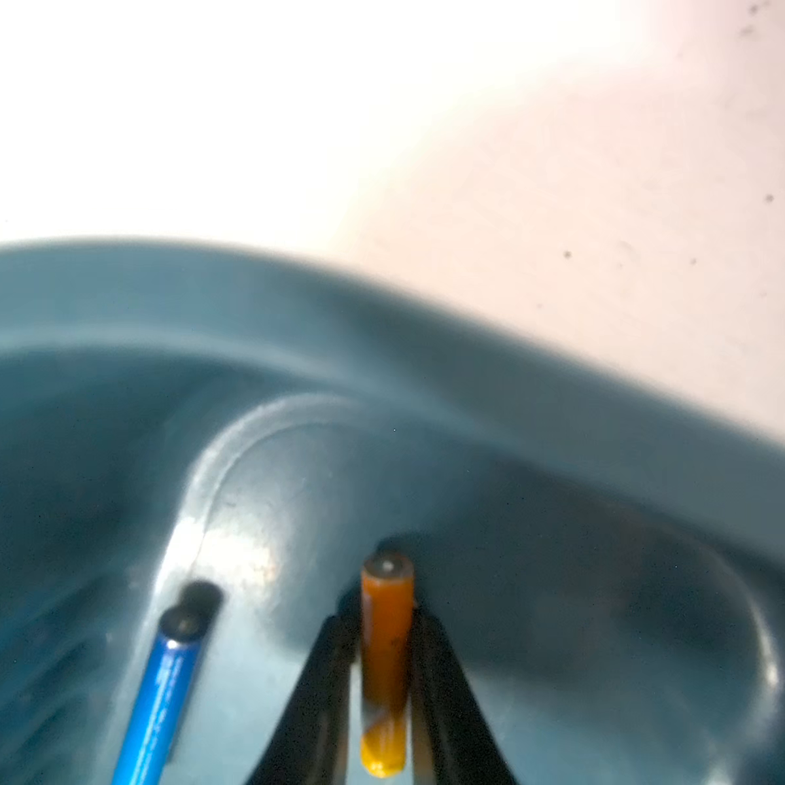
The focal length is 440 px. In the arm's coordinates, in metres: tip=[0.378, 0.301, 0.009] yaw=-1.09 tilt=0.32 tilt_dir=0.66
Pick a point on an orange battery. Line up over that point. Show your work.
Orange battery: pixel (386, 672)
Where the gripper would land: (371, 643)
Error right in the picture: about 0.003 m
Error up in the picture: about -0.001 m
Picture right, in the arm's axes = (cos(yaw), sin(yaw)) = (cos(-1.09), sin(-1.09)) = (0.462, -0.887)
Picture up, in the arm's axes = (-sin(yaw), cos(yaw)) = (0.887, 0.462)
Move = error right * picture right + error up * picture up = 0.003 * (0.462, -0.887) + (-0.001) * (0.887, 0.462) = (0.000, -0.003) m
Target = tip + move = (0.378, 0.301) + (0.000, -0.003) = (0.378, 0.298) m
Length of the move = sqrt(0.000^2 + (-0.003)^2) = 0.003 m
Lined up before the move (within 0.02 m)? 0.003 < 0.02, so yes
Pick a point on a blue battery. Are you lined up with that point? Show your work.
Blue battery: pixel (161, 694)
Where the gripper would land: (371, 643)
Error right in the picture: about -0.044 m
Error up in the picture: about -0.008 m
Picture right, in the arm's axes = (cos(yaw), sin(yaw)) = (cos(-1.09), sin(-1.09)) = (0.462, -0.887)
Picture up, in the arm's axes = (-sin(yaw), cos(yaw)) = (0.887, 0.462)
Move = error right * picture right + error up * picture up = -0.044 * (0.462, -0.887) + (-0.008) * (0.887, 0.462) = (-0.027, 0.035) m
Target = tip + move = (0.378, 0.301) + (-0.027, 0.035) = (0.351, 0.336) m
Length of the move = sqrt((-0.027)^2 + 0.035^2) = 0.044 m
Lined up (within 0.02 m)? 0.044 >= 0.02, so no
